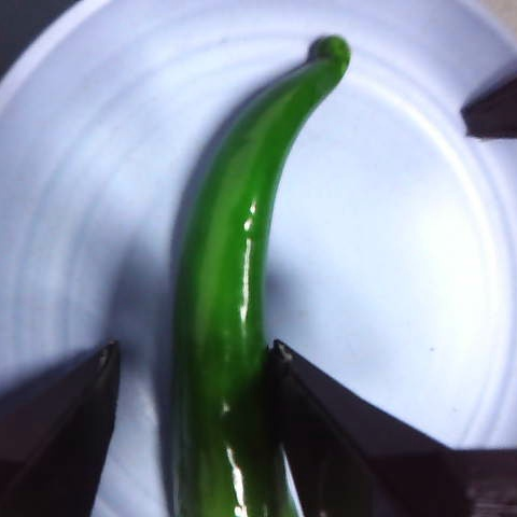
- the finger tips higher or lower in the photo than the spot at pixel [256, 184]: lower
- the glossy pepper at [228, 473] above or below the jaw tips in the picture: below
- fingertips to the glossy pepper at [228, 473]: 30 mm
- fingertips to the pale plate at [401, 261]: 93 mm
